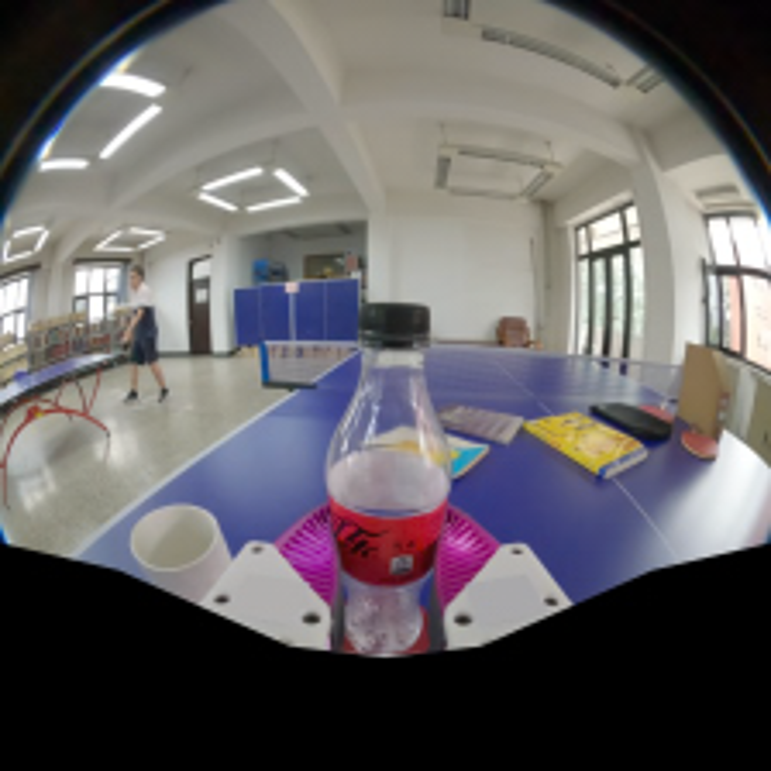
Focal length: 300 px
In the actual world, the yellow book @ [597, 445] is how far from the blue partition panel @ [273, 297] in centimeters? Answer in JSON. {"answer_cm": 673.2}
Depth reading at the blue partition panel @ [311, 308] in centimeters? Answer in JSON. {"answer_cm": 616.6}
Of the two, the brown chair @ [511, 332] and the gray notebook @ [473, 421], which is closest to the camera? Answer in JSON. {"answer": "gray notebook"}
